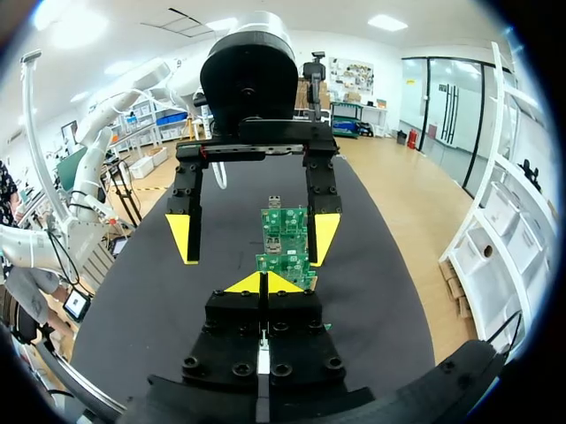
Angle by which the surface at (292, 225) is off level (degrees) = 87
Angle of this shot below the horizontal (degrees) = 39
